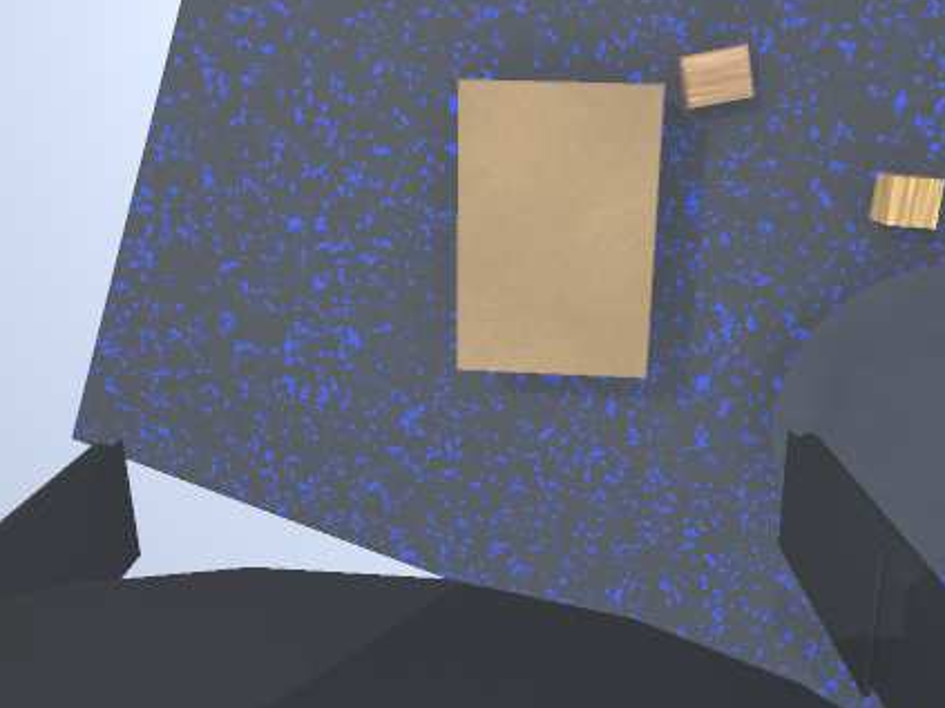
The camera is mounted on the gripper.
fingertips → the cube at pixel 905,199	33.5 centimeters
fingertips to the block at pixel 716,77	right: 10.3 centimeters, up: 6.3 centimeters and forward: 28.8 centimeters
claw tip to the box at pixel 557,226 distance	25.7 centimeters
side shift to align with the spot at 530,262	right: 1.3 centimeters
axial distance tip to the spot at 530,262	25.6 centimeters
